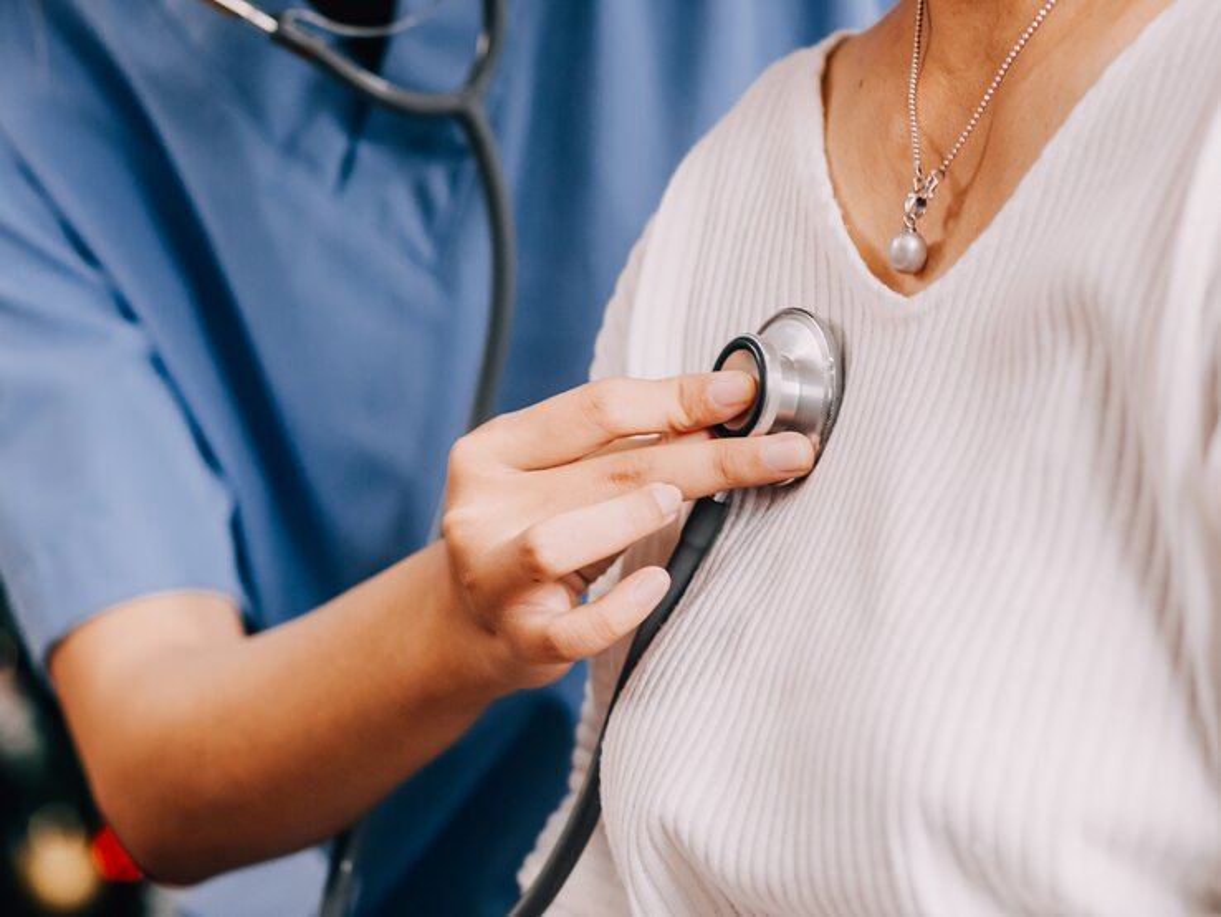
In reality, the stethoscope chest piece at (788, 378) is 0.038 m wide.
